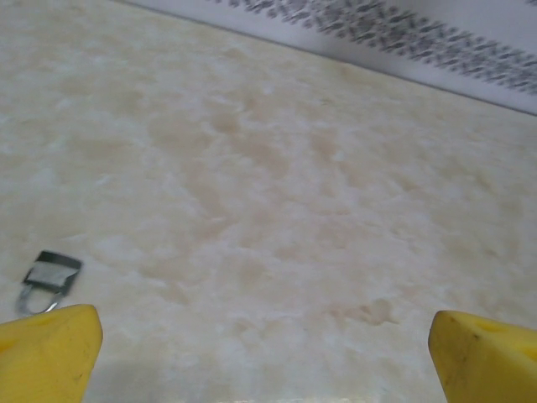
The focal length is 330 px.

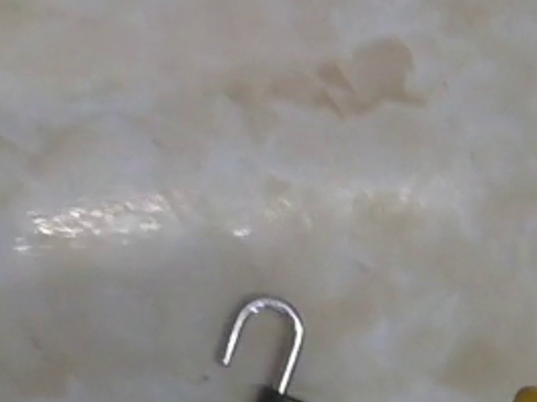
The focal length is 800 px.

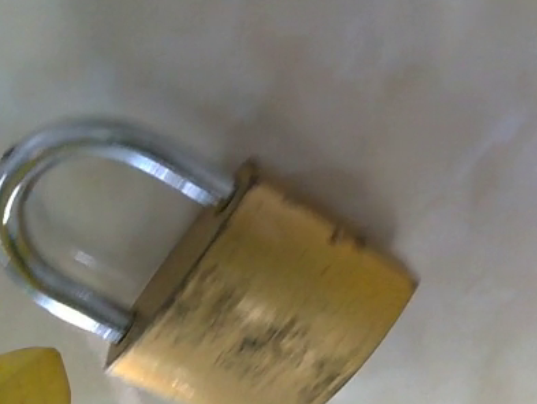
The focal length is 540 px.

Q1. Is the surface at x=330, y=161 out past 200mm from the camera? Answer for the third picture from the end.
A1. Yes.

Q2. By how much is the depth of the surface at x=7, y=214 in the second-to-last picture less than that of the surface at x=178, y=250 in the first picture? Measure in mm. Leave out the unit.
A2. 46

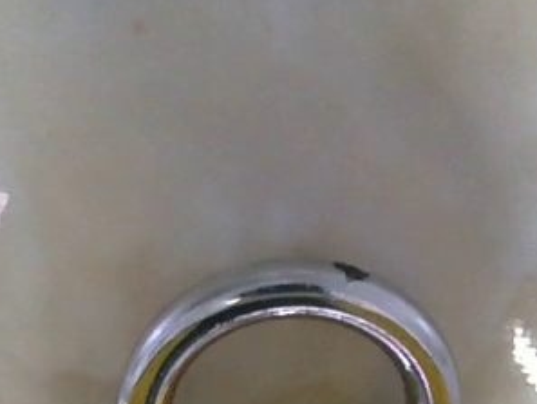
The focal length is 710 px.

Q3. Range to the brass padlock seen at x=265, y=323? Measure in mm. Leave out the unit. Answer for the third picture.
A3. 96

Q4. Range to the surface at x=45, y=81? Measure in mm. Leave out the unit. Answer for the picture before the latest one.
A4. 93

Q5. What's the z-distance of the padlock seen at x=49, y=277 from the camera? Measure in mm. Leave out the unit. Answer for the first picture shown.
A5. 252

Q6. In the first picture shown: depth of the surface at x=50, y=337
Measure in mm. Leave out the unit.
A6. 74

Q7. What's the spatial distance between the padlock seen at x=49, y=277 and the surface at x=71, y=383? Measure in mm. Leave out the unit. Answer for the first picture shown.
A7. 205

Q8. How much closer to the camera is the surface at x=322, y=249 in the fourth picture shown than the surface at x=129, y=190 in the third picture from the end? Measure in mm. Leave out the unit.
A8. 197

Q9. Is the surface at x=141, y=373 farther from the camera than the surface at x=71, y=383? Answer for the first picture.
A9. Yes.

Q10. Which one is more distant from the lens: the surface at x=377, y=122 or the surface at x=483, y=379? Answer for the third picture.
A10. surface at x=483, y=379

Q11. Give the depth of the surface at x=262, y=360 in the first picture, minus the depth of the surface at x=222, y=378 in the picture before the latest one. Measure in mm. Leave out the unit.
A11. 181

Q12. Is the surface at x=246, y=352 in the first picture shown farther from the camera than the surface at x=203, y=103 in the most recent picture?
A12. Yes.

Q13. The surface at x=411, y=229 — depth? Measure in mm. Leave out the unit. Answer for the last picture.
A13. 79

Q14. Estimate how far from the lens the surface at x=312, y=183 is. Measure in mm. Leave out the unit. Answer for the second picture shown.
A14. 301

